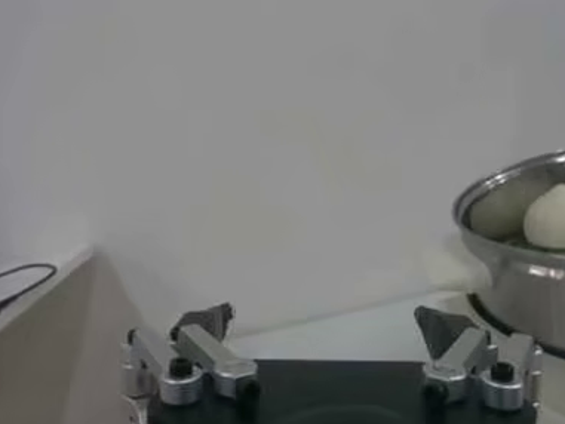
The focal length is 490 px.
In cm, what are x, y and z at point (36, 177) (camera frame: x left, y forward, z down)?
(37.3, 75.8, -5.4)

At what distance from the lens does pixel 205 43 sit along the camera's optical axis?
67.8 centimetres

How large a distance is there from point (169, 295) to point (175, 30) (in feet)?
1.316

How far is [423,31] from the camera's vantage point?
639mm

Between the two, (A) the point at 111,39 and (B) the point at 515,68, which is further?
(A) the point at 111,39

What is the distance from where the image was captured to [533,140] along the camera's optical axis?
0.659 meters

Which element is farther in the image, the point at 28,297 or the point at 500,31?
the point at 500,31

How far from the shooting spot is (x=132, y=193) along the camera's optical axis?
2.456 feet

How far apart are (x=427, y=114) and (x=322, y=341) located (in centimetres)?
35.3

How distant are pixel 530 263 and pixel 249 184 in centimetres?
46.6

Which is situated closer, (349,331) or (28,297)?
(28,297)

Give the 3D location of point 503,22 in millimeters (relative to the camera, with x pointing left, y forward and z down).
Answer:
(-295, 623, -252)

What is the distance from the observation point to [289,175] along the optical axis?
2.339 feet

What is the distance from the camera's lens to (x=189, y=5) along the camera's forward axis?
0.667 meters

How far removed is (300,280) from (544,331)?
45.7 cm

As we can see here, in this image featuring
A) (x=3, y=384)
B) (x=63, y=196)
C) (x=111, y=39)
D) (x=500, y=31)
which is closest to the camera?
(x=500, y=31)

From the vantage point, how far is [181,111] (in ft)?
2.319

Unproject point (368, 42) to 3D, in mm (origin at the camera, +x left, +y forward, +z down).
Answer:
(-118, 652, -231)

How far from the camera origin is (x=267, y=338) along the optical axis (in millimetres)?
753

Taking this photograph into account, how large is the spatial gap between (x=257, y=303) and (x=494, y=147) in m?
0.423

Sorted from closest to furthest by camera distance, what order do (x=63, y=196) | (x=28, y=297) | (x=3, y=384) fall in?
1. (x=28, y=297)
2. (x=63, y=196)
3. (x=3, y=384)

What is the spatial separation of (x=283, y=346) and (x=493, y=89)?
1.530 feet

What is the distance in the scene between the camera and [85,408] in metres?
0.869
